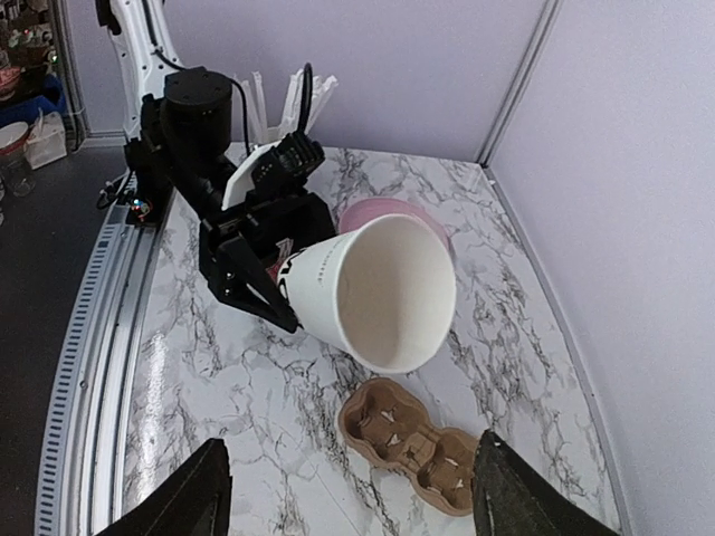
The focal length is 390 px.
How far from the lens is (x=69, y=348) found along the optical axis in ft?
1.475

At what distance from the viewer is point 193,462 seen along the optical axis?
0.077 metres

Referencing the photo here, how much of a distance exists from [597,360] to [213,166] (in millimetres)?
670

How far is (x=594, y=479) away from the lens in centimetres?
45.5

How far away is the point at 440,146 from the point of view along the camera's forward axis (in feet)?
3.101

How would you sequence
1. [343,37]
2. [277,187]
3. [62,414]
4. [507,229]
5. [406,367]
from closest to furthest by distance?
[406,367]
[277,187]
[62,414]
[343,37]
[507,229]

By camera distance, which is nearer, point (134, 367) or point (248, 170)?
point (248, 170)

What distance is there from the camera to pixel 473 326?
60.7 cm

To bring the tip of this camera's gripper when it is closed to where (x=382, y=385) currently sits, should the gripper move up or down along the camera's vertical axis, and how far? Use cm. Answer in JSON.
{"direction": "down", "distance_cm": 10.0}

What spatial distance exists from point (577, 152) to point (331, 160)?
51.6 cm

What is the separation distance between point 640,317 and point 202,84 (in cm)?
66.4

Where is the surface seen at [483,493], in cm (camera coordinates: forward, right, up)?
(8.5, 3.5, -6.0)

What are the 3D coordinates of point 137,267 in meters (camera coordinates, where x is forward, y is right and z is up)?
(0.561, -0.340, -0.003)

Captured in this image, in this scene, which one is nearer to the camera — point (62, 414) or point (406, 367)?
point (406, 367)

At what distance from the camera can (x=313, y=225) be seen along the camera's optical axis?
1.046 feet

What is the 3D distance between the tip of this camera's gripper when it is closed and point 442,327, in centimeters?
14.2

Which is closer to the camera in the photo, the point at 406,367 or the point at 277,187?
the point at 406,367

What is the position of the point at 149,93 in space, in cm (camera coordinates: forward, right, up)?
(32.8, -20.1, 17.4)

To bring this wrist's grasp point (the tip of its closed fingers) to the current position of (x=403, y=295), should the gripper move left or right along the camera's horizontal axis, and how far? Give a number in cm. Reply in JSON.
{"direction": "right", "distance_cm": 3.4}

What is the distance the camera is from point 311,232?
1.058 ft

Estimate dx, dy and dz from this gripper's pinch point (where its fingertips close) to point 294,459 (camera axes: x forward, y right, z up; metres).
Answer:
(0.335, -0.067, -0.186)

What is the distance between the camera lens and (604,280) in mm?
573

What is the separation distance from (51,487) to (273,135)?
0.659m

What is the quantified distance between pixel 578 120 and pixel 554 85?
0.117m

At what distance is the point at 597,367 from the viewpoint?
1.882 feet

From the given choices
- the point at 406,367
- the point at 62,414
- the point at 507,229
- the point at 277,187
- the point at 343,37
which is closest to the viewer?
the point at 406,367

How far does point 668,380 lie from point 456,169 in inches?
26.00
